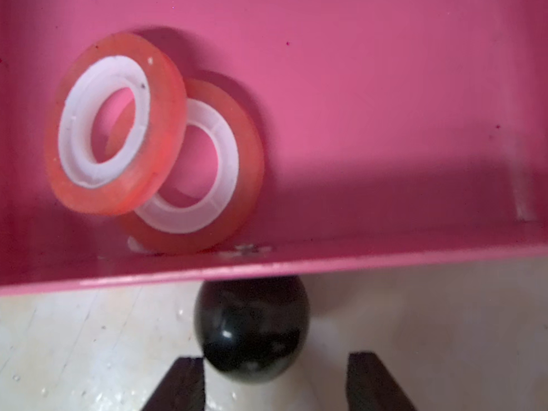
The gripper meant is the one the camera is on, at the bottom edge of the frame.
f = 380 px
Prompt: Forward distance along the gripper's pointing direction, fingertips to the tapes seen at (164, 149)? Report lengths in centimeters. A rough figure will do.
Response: 4 centimeters

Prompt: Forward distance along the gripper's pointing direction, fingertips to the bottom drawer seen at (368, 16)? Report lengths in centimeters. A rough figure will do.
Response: 6 centimeters

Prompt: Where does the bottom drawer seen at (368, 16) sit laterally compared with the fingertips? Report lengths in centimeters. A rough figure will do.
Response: 3 centimeters to the right

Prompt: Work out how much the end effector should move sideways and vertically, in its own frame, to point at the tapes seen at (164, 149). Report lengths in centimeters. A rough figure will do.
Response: 3 centimeters to the left, then 4 centimeters up

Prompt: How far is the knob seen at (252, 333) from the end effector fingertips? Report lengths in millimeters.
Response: 16 millimeters

